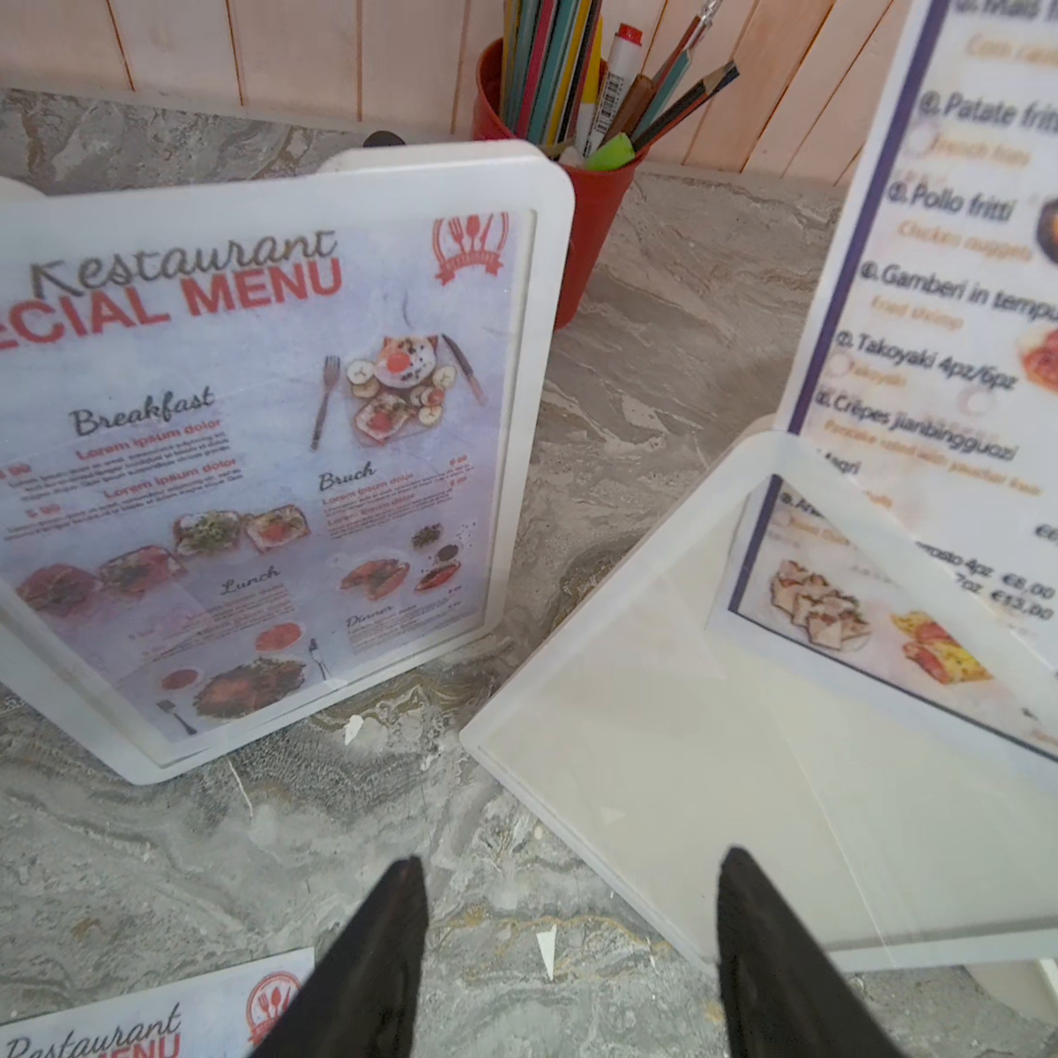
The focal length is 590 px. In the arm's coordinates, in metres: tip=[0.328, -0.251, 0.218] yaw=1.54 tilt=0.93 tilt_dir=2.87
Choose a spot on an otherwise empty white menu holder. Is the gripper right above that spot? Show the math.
Otherwise empty white menu holder: at (793, 751)
Going straight down, the gripper lands at: (432, 845)
Gap right in the image ~ 0.090 m
Gap up in the image ~ 0.027 m
Image right, in the arm's axes = (cos(yaw), sin(yaw)) = (cos(1.54), sin(1.54)) = (0.031, 1.000)
Image up, in the arm's axes = (-sin(yaw), cos(yaw)) = (-1.000, 0.031)
Move = gap right * image right + gap up * image up = 0.090 * (0.031, 1.000) + 0.027 * (-1.000, 0.031) = (-0.024, 0.091) m
Target = tip + move = (0.328, -0.251) + (-0.024, 0.091) = (0.304, -0.160) m
Length of the move = sqrt((-0.024)**2 + 0.091**2) = 0.094 m
Lined up (within 0.02 m)? 0.094 >= 0.02, so no
